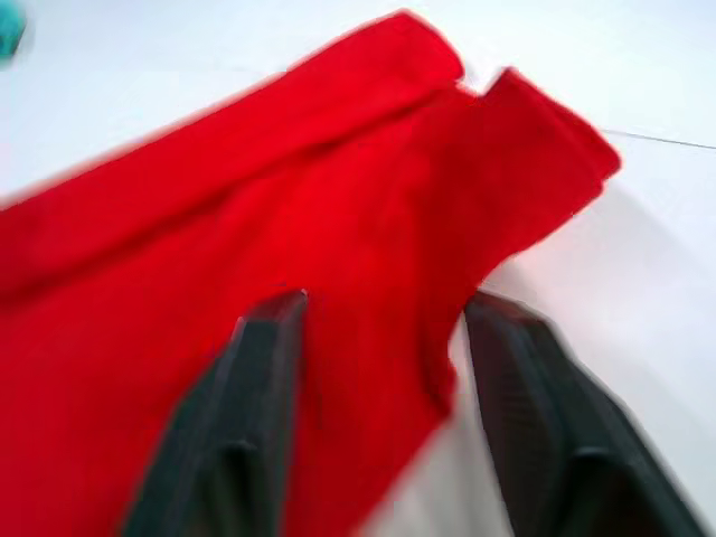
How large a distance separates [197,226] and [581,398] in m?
0.122

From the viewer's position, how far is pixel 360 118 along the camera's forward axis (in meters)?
0.165

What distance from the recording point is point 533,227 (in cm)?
8.9

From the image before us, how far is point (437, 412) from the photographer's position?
9.4 centimetres

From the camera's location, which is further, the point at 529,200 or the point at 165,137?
the point at 165,137

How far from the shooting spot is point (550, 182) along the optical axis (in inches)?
3.42

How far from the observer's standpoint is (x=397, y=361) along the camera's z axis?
0.098 m

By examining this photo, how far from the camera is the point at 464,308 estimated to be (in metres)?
0.083

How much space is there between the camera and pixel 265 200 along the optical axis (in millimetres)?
146

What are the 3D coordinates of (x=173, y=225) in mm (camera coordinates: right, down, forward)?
(-62, -13, 146)

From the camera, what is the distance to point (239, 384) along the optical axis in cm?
6.4

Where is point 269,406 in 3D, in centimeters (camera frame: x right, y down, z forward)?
(-1.3, 2.0, 6.2)

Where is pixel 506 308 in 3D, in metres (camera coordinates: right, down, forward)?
(0.028, 0.008, 0.082)

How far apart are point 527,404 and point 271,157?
125 millimetres

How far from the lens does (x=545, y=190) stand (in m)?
0.088

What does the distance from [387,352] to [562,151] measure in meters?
0.056

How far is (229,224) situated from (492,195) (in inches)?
3.26
